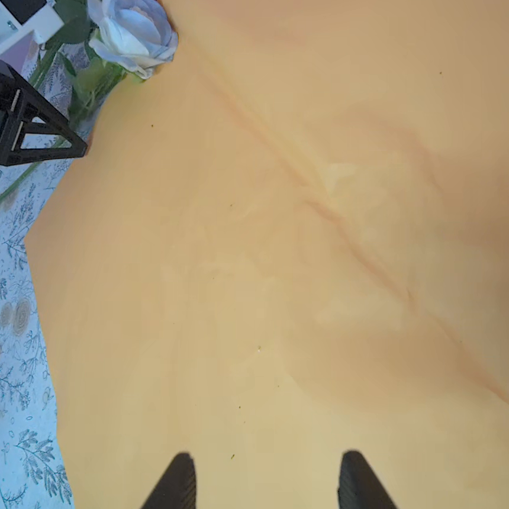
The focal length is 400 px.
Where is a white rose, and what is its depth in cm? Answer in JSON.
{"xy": [134, 40], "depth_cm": 35.1}
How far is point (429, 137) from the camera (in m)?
0.21
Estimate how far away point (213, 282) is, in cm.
27.3
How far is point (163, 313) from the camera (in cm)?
29.6
